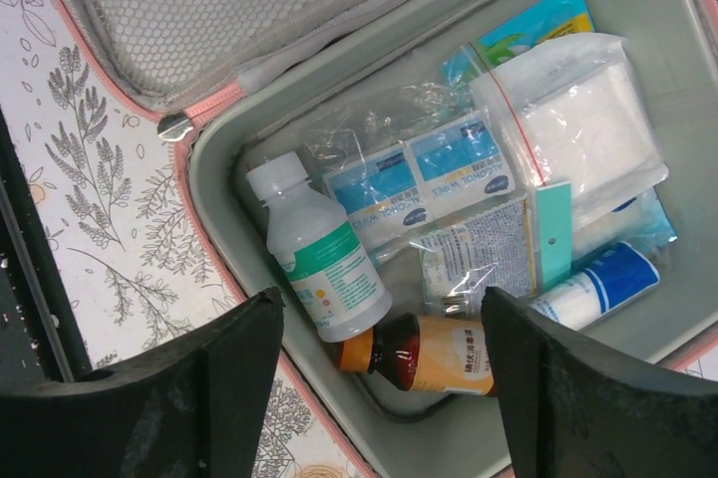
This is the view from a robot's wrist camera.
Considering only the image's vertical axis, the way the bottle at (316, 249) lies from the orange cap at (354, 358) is up.
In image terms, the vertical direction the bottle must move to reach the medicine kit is up.
